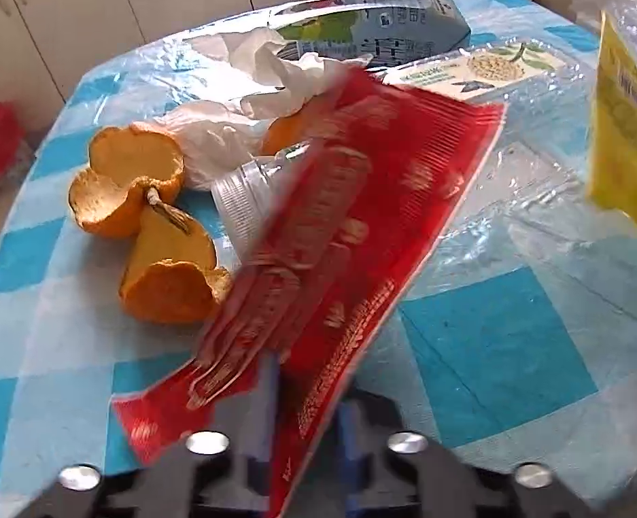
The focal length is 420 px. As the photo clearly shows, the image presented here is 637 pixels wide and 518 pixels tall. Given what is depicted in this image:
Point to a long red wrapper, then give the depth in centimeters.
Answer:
[357,216], 10.8 centimeters

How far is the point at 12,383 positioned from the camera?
0.478ft

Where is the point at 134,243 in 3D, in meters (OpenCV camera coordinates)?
(-0.089, -0.007, 0.191)

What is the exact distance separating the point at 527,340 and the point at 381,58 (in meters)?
0.185

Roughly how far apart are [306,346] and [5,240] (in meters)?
0.229

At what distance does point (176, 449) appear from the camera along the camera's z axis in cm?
7.3

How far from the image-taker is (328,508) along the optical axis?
0.105m

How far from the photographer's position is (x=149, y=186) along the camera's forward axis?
0.167 metres

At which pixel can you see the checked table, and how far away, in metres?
[493, 345], 0.128 metres

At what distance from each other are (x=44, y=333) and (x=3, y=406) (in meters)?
0.041

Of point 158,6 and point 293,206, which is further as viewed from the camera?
point 158,6

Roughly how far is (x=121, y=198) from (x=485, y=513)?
0.216 meters

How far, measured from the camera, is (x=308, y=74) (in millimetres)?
188

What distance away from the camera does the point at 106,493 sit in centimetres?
6.1

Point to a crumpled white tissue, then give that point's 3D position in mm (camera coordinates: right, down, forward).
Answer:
[275,73], at (-20, -87, 184)

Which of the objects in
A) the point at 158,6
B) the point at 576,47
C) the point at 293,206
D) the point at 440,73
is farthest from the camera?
the point at 158,6

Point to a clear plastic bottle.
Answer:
(248, 196)

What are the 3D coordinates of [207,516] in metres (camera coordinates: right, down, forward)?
(-0.019, 0.046, 0.062)

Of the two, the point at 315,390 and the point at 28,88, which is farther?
the point at 28,88

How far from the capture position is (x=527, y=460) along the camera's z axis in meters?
0.102

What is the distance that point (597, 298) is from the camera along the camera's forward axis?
130 millimetres
